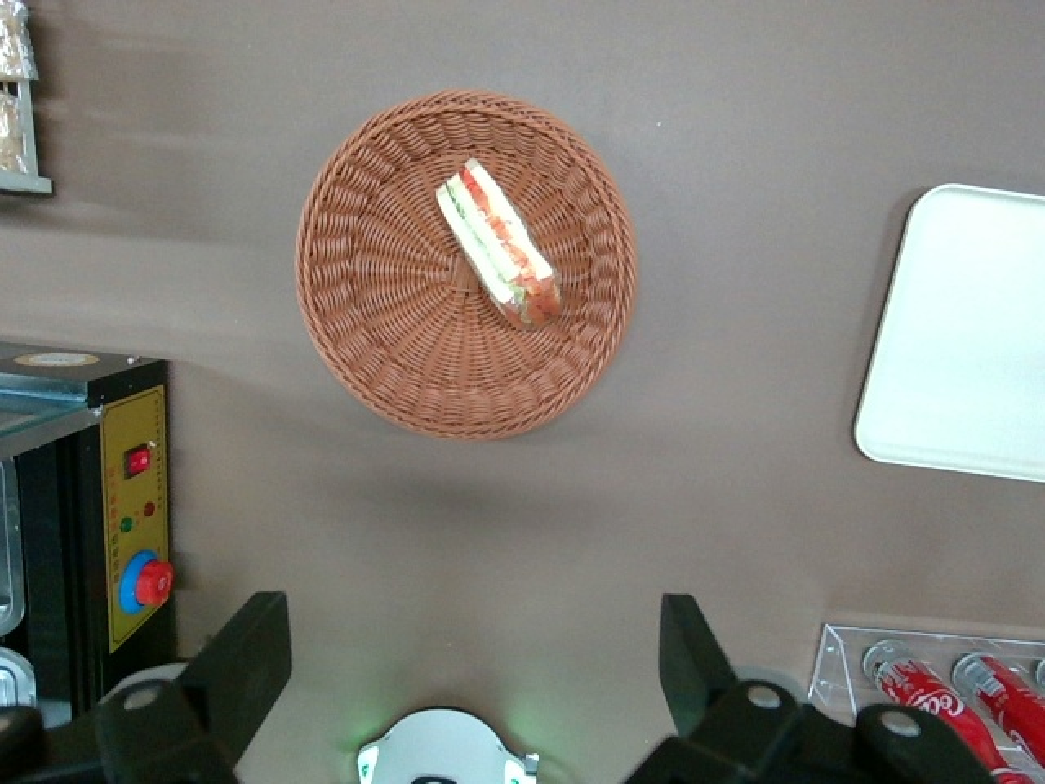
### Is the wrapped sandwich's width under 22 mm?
no

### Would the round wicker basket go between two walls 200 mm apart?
no

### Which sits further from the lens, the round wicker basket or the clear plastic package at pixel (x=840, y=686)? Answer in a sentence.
The more distant is the clear plastic package.

